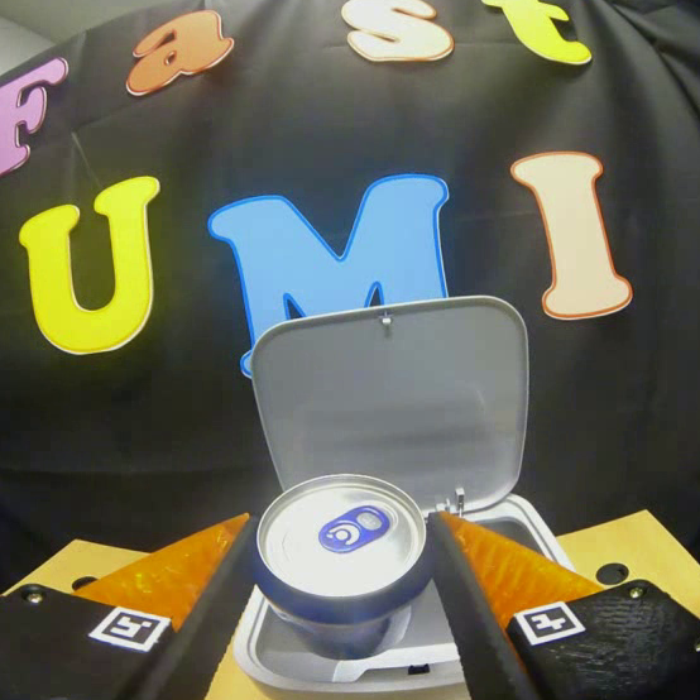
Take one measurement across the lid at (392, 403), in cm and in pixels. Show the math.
Physical size ~ 19.0 cm
Edges: (258, 403), (526, 403)
Apparent size = 526 - 258 = 268 px
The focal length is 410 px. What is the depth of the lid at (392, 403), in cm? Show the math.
Distance from the camera = focal length * physical size / apparent size = 410 * 19.0 / 268 = 29.1 cm
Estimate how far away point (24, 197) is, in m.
0.508
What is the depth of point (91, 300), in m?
0.551
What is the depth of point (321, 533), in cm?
11.8
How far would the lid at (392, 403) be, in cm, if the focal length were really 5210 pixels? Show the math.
Distance from the camera = focal length * physical size / apparent size = 5210 * 19.0 / 268 = 369.4 cm
